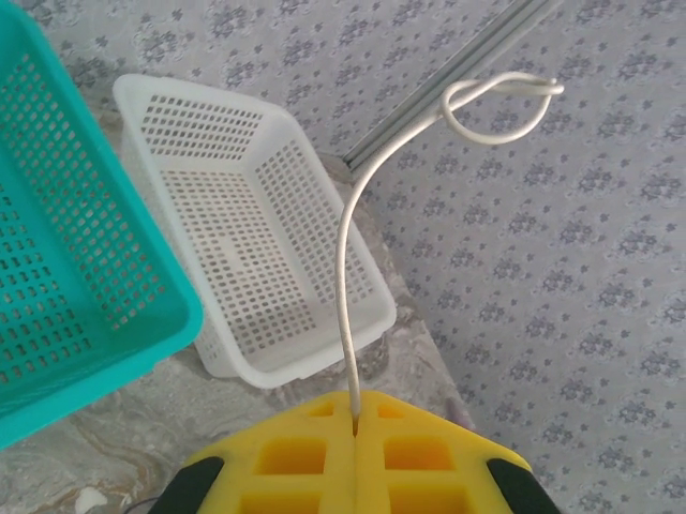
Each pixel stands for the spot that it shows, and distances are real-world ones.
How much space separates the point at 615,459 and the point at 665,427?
0.304ft

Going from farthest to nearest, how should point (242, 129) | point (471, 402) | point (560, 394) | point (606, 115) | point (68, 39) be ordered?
point (471, 402)
point (560, 394)
point (606, 115)
point (242, 129)
point (68, 39)

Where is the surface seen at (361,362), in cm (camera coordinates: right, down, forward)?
(2.0, 15.2, 61.1)

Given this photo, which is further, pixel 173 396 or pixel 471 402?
pixel 471 402

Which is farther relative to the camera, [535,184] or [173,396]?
[535,184]

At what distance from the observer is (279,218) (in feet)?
2.017

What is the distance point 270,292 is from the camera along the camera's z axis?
54.6 centimetres

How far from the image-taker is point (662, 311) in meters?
0.617

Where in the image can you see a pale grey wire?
[341, 267]

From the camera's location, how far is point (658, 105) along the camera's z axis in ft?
1.999

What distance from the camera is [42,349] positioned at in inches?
13.49

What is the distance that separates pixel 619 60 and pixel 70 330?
79.9 cm

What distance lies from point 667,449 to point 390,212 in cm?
61.2

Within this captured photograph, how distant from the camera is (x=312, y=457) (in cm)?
7.3

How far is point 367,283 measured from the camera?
55.9cm

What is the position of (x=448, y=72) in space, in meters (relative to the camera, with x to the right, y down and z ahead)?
(0.186, -0.343, 0.774)

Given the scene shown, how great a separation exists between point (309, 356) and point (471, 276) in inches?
18.91

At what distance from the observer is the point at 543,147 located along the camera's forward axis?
0.708 m
